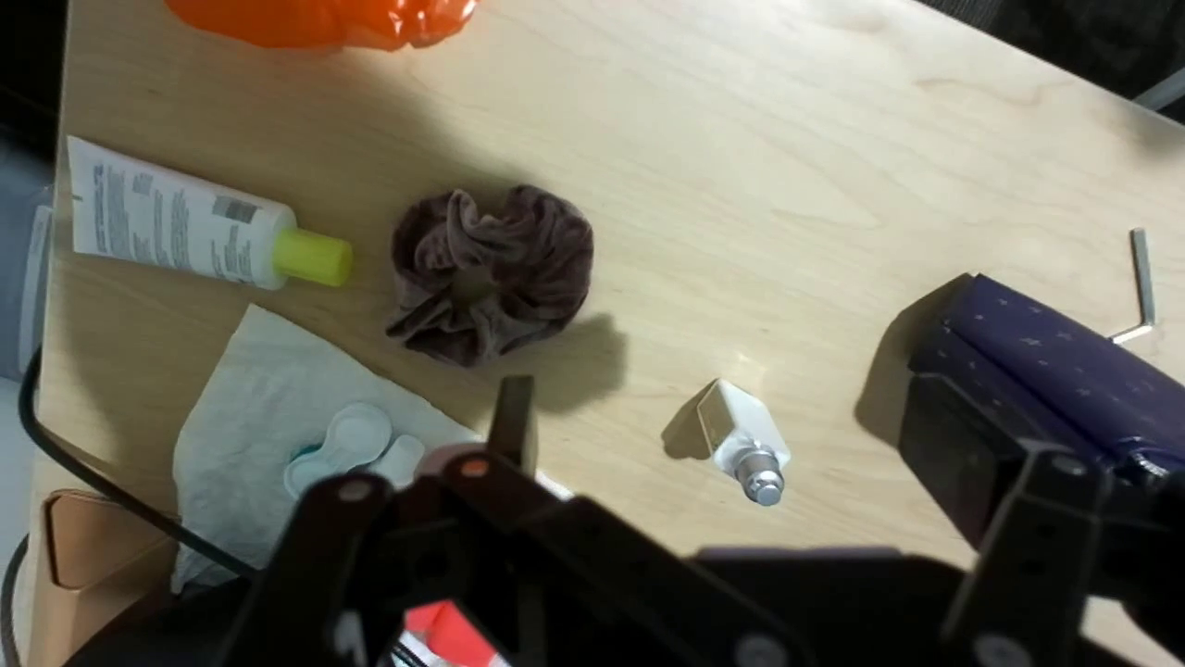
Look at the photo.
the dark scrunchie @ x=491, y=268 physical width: 8.8 cm.
